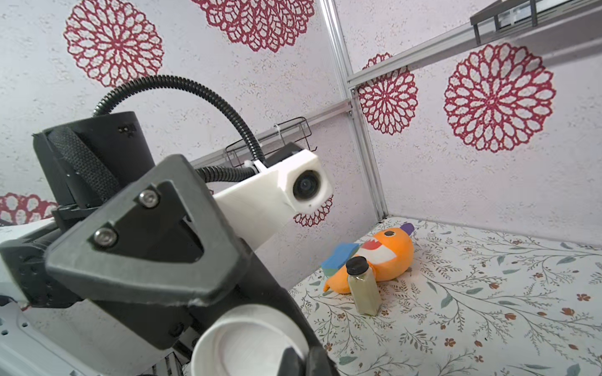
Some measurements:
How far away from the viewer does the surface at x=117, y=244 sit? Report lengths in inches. about 4.2 inches
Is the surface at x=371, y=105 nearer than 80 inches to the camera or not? yes
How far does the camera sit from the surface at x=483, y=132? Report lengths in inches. about 24.7 inches
